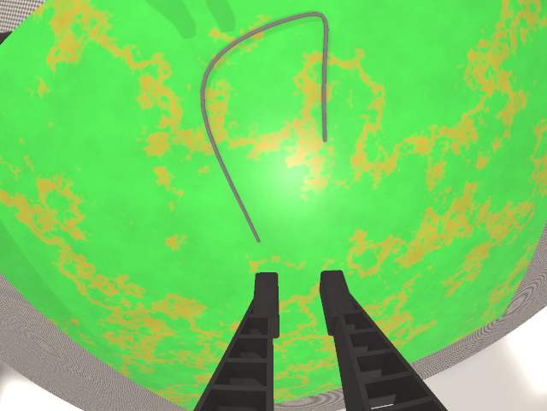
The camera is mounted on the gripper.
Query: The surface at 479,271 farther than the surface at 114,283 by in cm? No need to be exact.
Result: 9
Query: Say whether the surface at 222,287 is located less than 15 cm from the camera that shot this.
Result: No
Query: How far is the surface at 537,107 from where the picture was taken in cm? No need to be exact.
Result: 25
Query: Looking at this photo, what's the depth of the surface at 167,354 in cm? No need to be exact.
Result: 45
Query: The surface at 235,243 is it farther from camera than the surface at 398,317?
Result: No
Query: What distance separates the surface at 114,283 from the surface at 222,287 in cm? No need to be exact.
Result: 15
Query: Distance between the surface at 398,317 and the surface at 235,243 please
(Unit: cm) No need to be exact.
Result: 36
